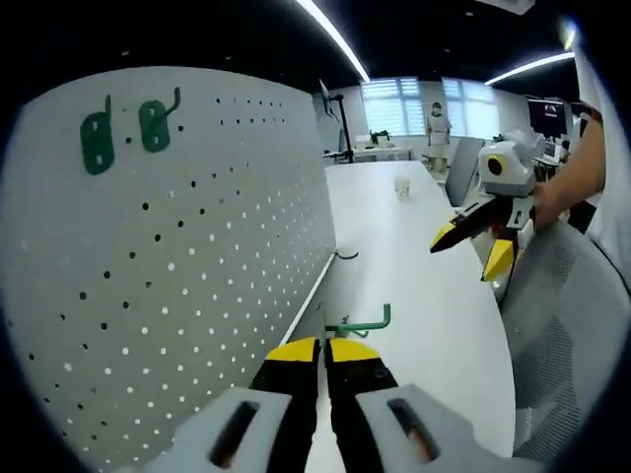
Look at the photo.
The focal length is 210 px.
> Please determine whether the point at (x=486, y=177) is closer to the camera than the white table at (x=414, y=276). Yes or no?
yes
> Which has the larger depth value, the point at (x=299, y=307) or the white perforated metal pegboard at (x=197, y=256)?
the point at (x=299, y=307)
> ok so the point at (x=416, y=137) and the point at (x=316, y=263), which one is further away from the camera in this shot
the point at (x=416, y=137)
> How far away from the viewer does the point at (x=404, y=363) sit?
22.8 cm
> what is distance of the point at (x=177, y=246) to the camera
14.2 cm
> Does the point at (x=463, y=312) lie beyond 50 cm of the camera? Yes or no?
no
